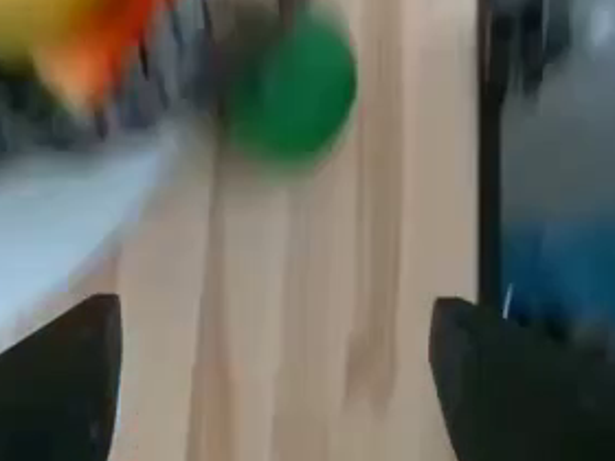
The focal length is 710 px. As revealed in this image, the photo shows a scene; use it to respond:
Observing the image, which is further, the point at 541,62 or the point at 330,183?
the point at 541,62

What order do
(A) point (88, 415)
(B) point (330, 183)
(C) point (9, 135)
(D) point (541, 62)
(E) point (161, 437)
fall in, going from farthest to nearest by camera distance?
(D) point (541, 62) > (B) point (330, 183) > (E) point (161, 437) > (C) point (9, 135) > (A) point (88, 415)

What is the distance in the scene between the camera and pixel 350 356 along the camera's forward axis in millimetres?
388

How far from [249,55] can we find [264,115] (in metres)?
0.031

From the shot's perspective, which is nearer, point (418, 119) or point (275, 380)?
point (275, 380)

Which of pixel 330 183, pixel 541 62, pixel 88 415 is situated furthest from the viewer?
pixel 541 62

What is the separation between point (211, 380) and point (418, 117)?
20.6 cm

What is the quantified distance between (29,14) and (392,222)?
0.248 meters

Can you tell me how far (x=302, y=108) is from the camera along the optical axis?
32.3 cm

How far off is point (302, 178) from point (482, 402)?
297 mm

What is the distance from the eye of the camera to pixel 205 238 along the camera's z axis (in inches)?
13.67

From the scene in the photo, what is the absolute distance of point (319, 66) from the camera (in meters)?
0.328

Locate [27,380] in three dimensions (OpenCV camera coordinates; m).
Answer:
(-0.030, 0.016, 0.073)

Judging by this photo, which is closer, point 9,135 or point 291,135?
point 9,135

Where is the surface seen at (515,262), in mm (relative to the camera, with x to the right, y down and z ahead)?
(133, 20, 485)

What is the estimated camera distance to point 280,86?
32.5 cm

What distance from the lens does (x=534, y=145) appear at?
50.7 cm

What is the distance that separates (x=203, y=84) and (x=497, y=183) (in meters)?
0.227

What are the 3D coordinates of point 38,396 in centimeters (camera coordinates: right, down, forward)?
(-2.7, 1.7, 6.9)

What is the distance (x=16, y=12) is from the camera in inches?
8.70

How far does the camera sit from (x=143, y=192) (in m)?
0.331

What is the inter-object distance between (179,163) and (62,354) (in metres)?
0.270

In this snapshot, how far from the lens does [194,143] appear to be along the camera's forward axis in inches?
13.78
